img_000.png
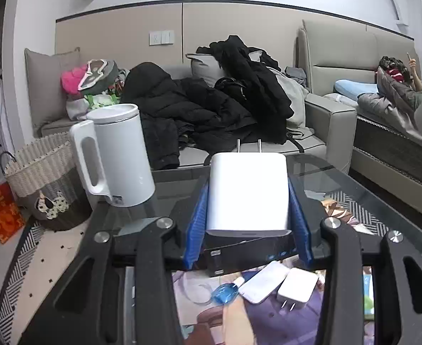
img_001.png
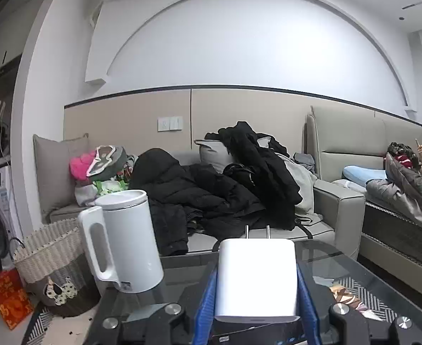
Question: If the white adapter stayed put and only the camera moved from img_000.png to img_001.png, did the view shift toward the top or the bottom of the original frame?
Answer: The top.

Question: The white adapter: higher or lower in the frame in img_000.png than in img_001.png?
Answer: Higher.

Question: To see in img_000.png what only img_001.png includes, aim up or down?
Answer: Up.

